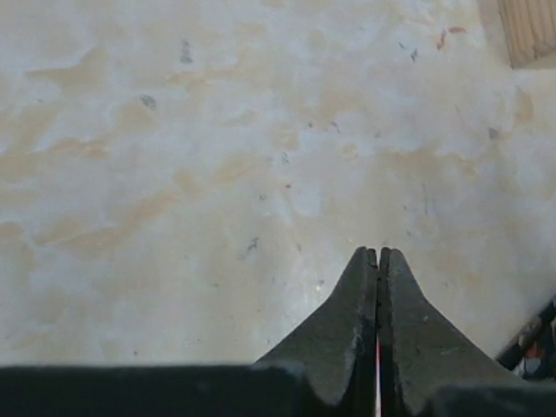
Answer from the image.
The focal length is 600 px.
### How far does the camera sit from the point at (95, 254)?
0.227 meters.

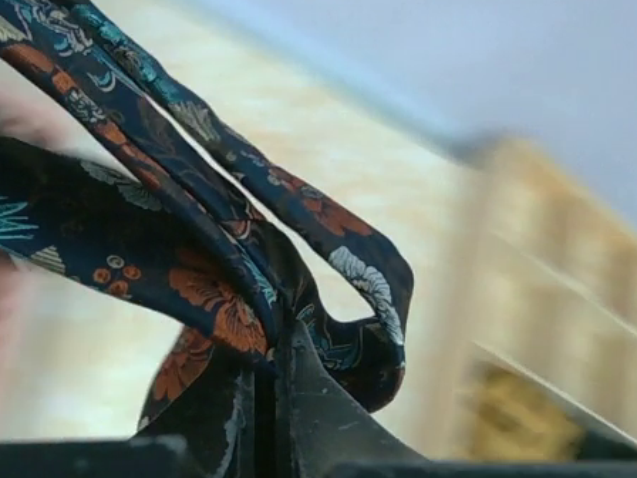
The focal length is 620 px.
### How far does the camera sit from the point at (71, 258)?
0.113 meters.

